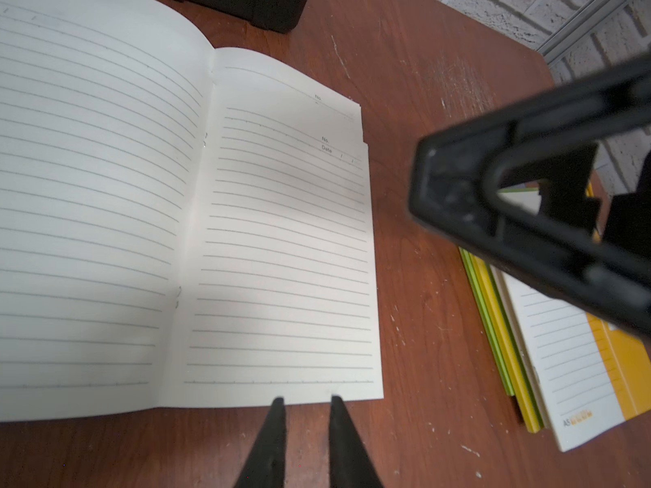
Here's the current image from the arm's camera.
**Question:** whether the surface at <307, 373> is farther from the viewer than the surface at <233, 419>
**Answer:** Yes

**Question:** Let me check the distance from the surface at <307, 373> to the surface at <233, 419>. Reply in plain English.
**Answer:** A string stretched from the surface at <307, 373> to the surface at <233, 419> would measure 49 mm.

**Question:** Need to know if the surface at <82, 194> is further from the camera than the surface at <261, 60>.
**Answer:** No

**Question:** Looking at this photo, what's the depth of the surface at <221, 311>? Reply in plain English.
**Answer:** From the viewpoint of this photo, the surface at <221, 311> is 159 mm away.

**Question:** Which is farther out, the surface at <434, 14> or the surface at <217, 242>? Reply in plain English.
**Answer:** Between the surface at <434, 14> and the surface at <217, 242>, the greater distance from the camera belongs to the surface at <434, 14>.

